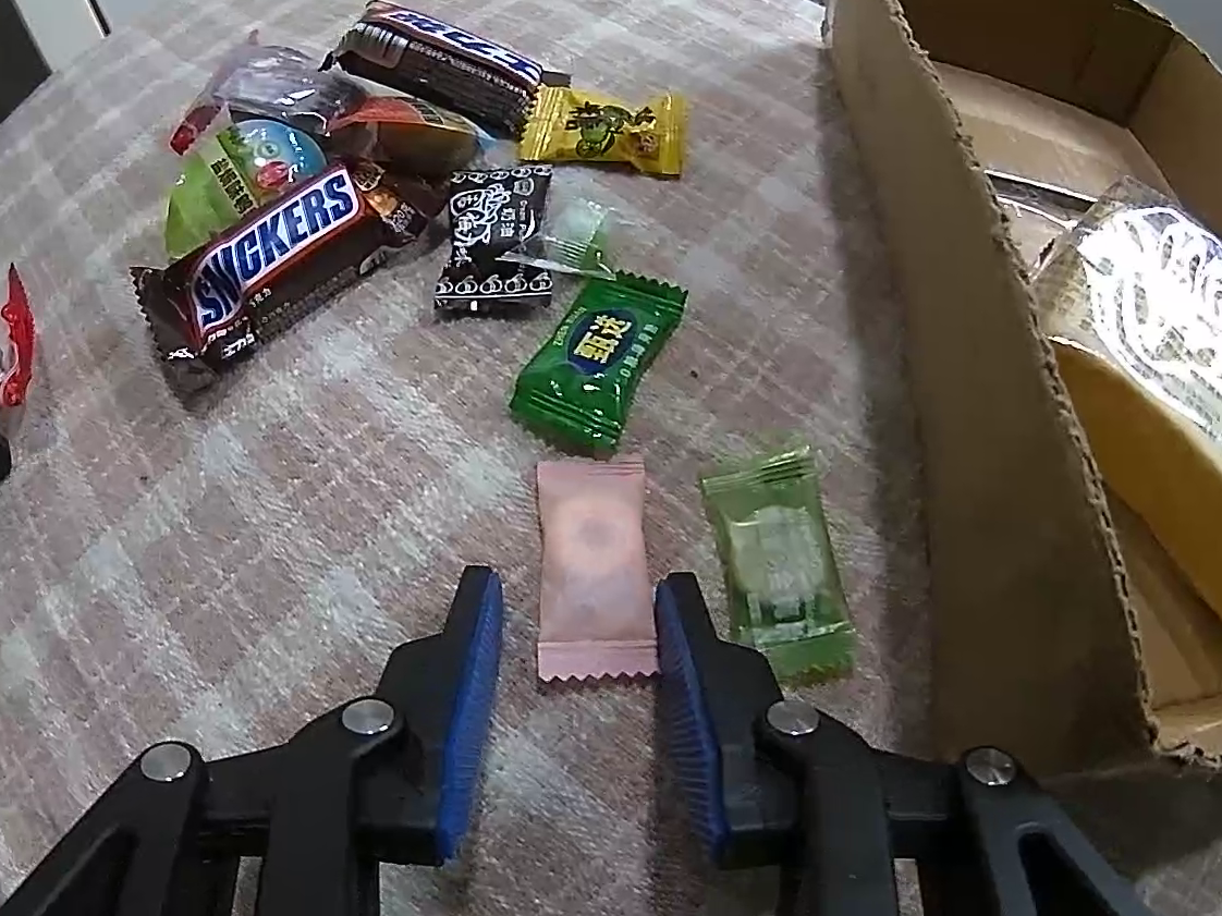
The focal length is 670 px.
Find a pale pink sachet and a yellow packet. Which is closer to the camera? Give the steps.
Pale pink sachet: at (599, 629), depth ≈ 12.2 cm
Yellow packet: at (569, 127), depth ≈ 18.2 cm
Compare the depths: 12.2 < 18.2
Answer: pale pink sachet
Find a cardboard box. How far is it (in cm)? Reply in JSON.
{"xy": [1077, 654], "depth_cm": 6.6}
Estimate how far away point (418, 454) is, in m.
0.142
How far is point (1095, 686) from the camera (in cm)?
6.1
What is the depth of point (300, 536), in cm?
13.2
